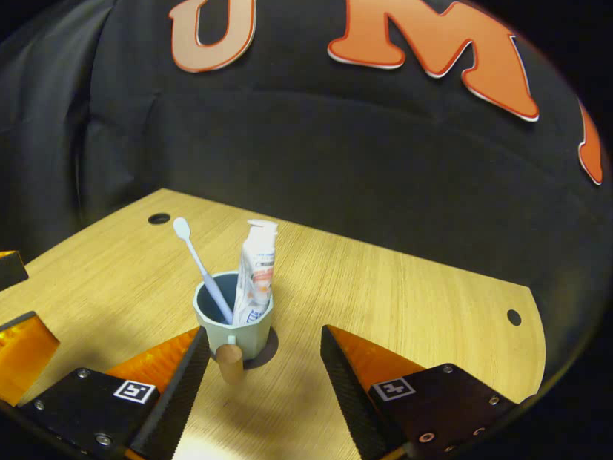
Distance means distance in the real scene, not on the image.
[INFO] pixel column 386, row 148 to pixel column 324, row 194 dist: 15.2 cm.
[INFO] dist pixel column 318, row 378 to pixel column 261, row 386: 7.1 cm.
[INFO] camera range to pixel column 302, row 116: 35.3 cm.
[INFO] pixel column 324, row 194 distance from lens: 43.8 cm.
